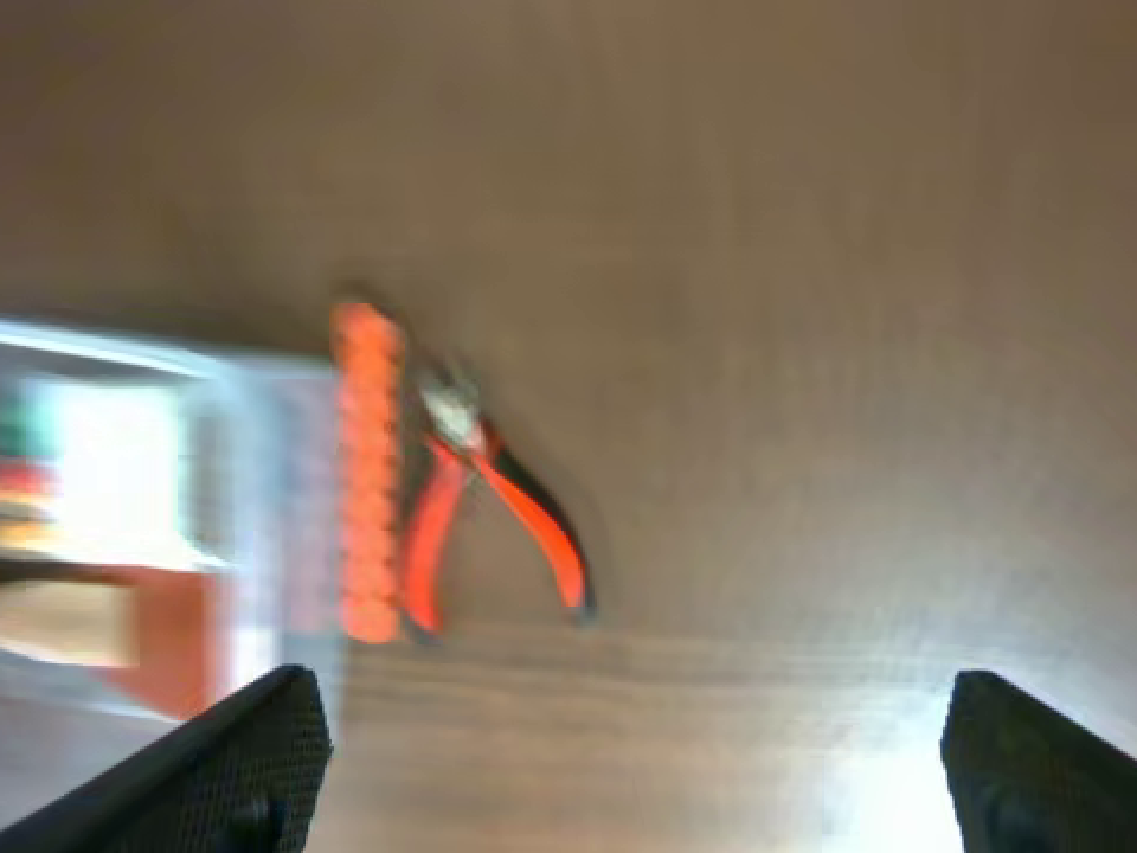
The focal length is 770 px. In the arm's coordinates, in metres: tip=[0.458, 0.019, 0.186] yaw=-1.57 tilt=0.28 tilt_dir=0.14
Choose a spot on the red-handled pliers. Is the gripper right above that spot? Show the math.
Red-handled pliers: pixel (467, 446)
Going straight down, the gripper lands at: (650, 436)
Gap right in the image ≈ -0.069 m
Gap up in the image ≈ -0.005 m
Image right, in the arm's axes = (cos(yaw), sin(yaw)) = (cos(-1.57), sin(-1.57)) = (0.001, -1.000)
Image up, in the arm's axes = (-sin(yaw), cos(yaw)) = (1.000, 0.001)
Move = gap right · image right + gap up · image up = -0.069 · (0.001, -1.000) + (-0.005) · (1.000, 0.001) = (-0.005, 0.069) m
New position = tip + move = (0.458, 0.019) + (-0.005, 0.069) = (0.453, 0.088) m
Distance to move = √((-0.005)² + 0.069²) = 0.069 m
Lined up (within 0.02 m)? 0.069 ≥ 0.02, so no
